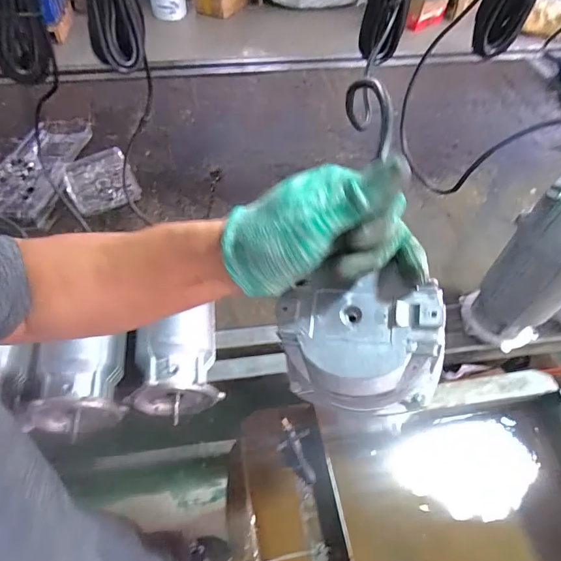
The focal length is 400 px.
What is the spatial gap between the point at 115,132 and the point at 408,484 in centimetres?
119.0

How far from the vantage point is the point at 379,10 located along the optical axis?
1.944 ft

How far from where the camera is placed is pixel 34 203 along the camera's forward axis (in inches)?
35.10

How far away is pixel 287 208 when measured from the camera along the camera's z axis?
0.253 meters

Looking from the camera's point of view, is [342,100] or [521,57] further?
[521,57]

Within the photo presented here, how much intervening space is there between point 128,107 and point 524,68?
1.258 metres

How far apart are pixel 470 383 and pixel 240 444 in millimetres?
417

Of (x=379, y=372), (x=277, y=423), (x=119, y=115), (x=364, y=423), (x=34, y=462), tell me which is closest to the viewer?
(x=379, y=372)

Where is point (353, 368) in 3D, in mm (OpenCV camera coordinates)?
(51, 63, 280)

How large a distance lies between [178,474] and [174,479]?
0.068ft

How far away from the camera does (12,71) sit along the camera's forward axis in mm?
634

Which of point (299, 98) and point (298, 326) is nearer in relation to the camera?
point (298, 326)

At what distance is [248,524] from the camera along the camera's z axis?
0.547 meters

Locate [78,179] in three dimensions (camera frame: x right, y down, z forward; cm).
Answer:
(-47.4, -23.2, 94.1)

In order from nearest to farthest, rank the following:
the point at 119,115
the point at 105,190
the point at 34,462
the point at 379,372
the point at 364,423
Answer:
the point at 379,372
the point at 34,462
the point at 364,423
the point at 105,190
the point at 119,115

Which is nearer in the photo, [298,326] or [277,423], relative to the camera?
[298,326]

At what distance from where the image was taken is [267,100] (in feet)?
4.189

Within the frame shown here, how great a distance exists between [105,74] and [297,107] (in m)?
0.587

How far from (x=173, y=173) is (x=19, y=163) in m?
0.350

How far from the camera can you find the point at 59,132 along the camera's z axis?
3.499 ft

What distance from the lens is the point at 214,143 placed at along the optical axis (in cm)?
116.7

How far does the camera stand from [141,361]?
1.966ft

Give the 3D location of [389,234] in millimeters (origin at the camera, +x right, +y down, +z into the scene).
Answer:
(72, -29, 269)
